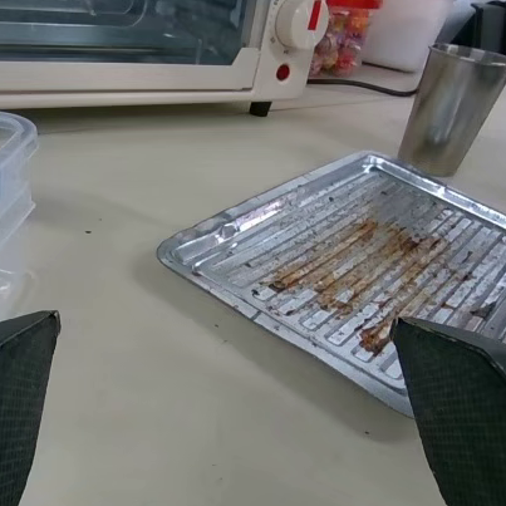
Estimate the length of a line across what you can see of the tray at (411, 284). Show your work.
Real size ~ 15.2 cm
Edges: (263, 194), (499, 339)
Size in pixels = sqrt((499 - 263)**2 + (339 - 194)**2) = 277 px
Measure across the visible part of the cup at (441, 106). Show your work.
Real size ~ 5.3 cm
Edges: (415, 98), (484, 121)
Size in pixels = sqrt((484 - 415)**2 + (121 - 98)**2) = 73 px
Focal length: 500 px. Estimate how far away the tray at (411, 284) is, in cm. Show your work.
Distance from the camera = focal length * real size / size in pixels = 500 * 15.2 / 277 = 27.4 cm
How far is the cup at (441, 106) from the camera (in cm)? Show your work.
Distance from the camera = focal length * real size / size in pixels = 500 * 5.3 / 73 = 36.3 cm
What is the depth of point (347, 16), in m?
0.55
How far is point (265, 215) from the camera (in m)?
0.29
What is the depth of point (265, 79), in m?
0.40
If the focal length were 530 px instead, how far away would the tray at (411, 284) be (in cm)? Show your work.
Distance from the camera = focal length * real size / size in pixels = 530 * 15.2 / 277 = 29.1 cm
